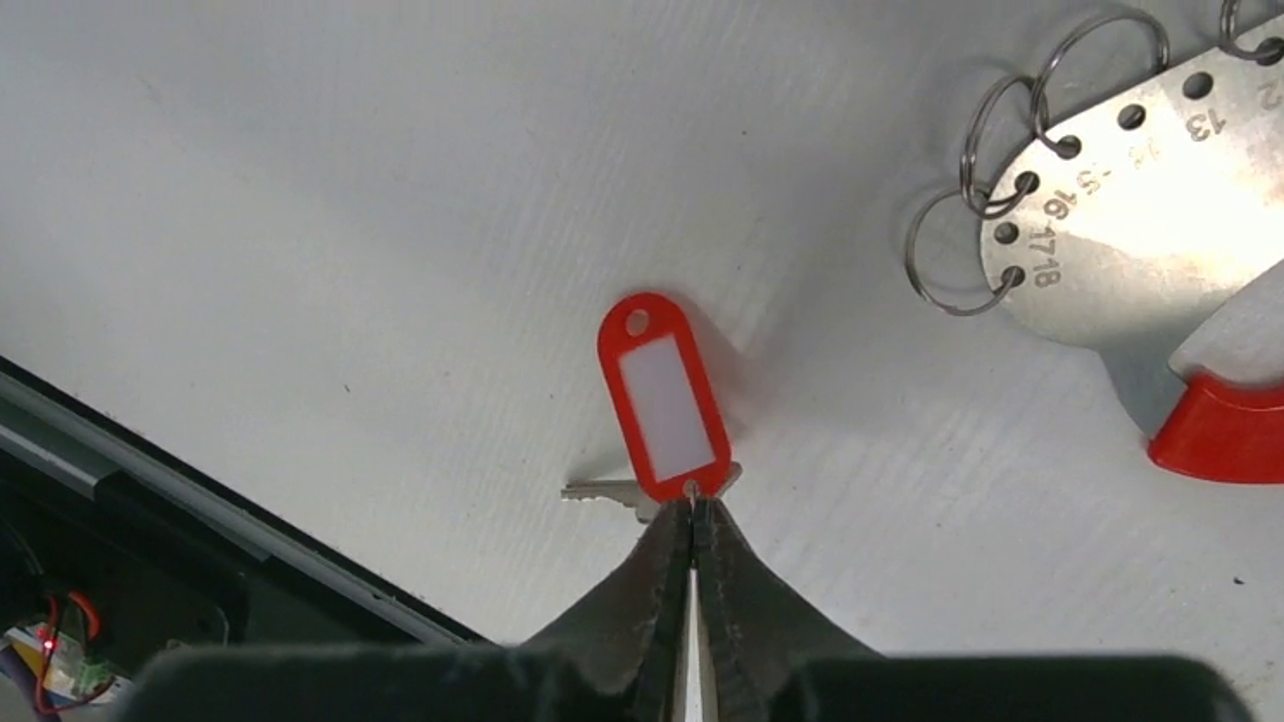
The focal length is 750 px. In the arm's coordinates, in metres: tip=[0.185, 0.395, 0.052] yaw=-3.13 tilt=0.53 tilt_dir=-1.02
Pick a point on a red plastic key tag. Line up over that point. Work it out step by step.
Red plastic key tag: at (653, 370)
Spot straight below the gripper: (719, 464)
Offset right in the image ~ -0.017 m
Offset up in the image ~ 0.019 m
Image right, in the arm's axes = (cos(yaw), sin(yaw)) = (cos(-3.13), sin(-3.13)) = (-1.000, -0.012)
Image up, in the arm's axes = (-sin(yaw), cos(yaw)) = (0.012, -1.000)
Move = offset right * image right + offset up * image up = -0.017 * (-1.000, -0.012) + 0.019 * (0.012, -1.000) = (0.017, -0.019) m
Target = tip + move = (0.185, 0.395) + (0.017, -0.019) = (0.202, 0.376) m
Distance to move = sqrt(0.017**2 + (-0.019)**2) = 0.025 m
Lined up to begin with (within 0.02 m)? 0.025 >= 0.02, so no
